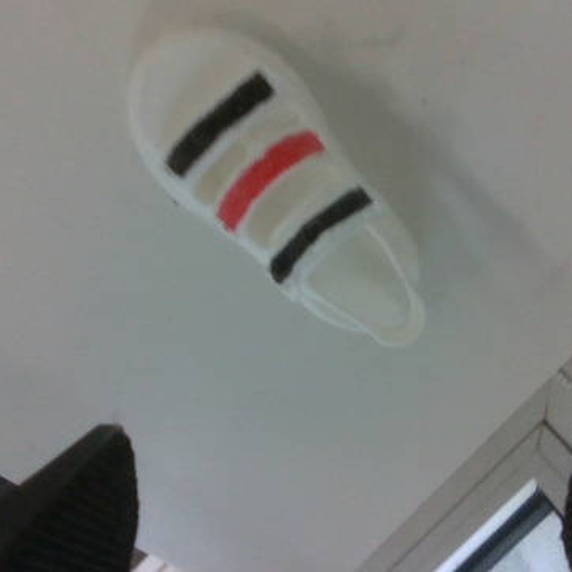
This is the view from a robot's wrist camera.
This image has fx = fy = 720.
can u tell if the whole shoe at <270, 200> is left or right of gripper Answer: left
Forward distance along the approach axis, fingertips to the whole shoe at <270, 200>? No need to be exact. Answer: about 5 inches
